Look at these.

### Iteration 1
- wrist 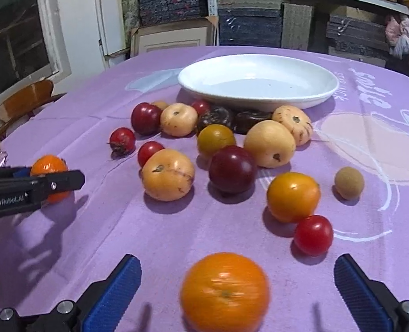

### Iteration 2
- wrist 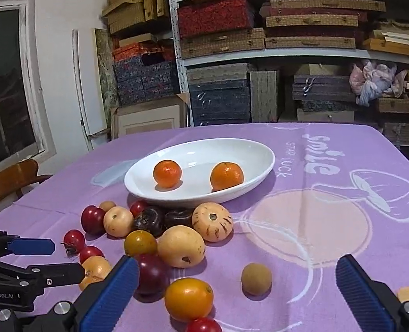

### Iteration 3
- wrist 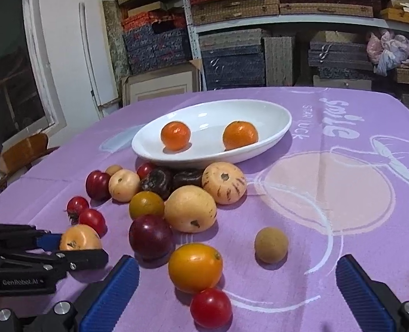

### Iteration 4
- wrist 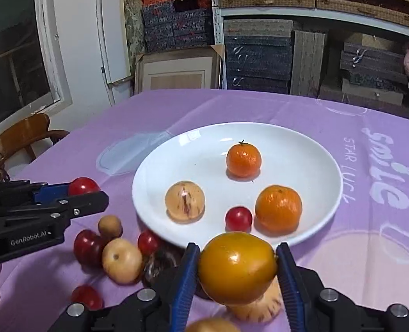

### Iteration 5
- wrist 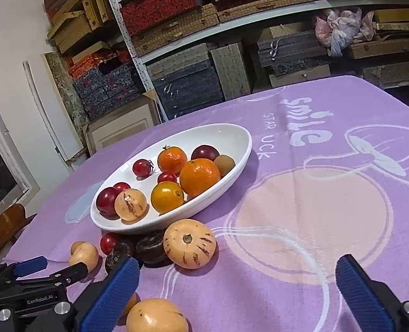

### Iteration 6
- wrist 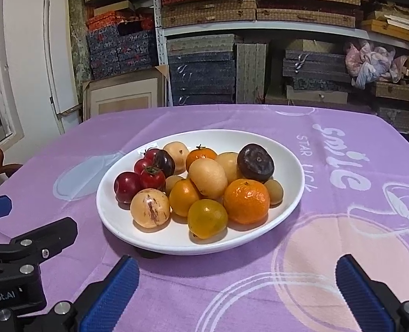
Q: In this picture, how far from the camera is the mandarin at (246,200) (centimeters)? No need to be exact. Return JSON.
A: {"value_cm": 23}
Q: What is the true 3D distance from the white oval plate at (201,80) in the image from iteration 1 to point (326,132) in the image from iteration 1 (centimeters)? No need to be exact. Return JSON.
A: {"value_cm": 24}
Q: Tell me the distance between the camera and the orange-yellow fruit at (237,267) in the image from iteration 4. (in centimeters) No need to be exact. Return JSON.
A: {"value_cm": 10}
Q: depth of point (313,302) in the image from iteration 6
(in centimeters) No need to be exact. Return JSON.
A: {"value_cm": 16}
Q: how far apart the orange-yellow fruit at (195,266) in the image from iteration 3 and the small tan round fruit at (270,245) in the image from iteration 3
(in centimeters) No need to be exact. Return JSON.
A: {"value_cm": 6}
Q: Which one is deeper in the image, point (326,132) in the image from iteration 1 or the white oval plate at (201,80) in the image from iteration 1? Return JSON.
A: {"value": "white oval plate at (201,80) in the image from iteration 1"}
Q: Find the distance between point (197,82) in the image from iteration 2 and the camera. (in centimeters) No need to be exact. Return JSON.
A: {"value_cm": 154}
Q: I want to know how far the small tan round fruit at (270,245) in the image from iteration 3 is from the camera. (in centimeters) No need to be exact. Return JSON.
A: {"value_cm": 17}
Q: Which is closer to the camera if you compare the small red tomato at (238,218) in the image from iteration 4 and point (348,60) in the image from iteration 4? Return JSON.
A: {"value": "small red tomato at (238,218) in the image from iteration 4"}
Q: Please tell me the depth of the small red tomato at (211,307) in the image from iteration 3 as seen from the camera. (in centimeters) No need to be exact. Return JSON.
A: {"value_cm": 13}
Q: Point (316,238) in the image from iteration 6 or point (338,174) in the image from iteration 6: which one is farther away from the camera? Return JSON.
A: {"value": "point (338,174) in the image from iteration 6"}
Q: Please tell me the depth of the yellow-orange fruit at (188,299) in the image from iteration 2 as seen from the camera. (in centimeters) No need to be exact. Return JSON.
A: {"value_cm": 16}
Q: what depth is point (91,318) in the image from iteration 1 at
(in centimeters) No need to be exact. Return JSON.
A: {"value_cm": 6}
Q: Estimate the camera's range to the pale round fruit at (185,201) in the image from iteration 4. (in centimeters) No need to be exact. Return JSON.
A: {"value_cm": 25}
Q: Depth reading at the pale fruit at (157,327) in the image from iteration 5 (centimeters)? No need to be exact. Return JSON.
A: {"value_cm": 13}
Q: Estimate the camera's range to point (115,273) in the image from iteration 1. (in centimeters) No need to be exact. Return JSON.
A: {"value_cm": 9}
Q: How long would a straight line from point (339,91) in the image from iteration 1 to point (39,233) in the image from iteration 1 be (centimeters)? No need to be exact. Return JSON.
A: {"value_cm": 50}
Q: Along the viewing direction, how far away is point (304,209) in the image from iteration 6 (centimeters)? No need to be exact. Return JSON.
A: {"value_cm": 27}
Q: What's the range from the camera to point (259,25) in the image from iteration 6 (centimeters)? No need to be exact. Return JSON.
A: {"value_cm": 111}
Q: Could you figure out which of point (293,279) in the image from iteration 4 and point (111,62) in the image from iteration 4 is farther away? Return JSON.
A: {"value": "point (111,62) in the image from iteration 4"}
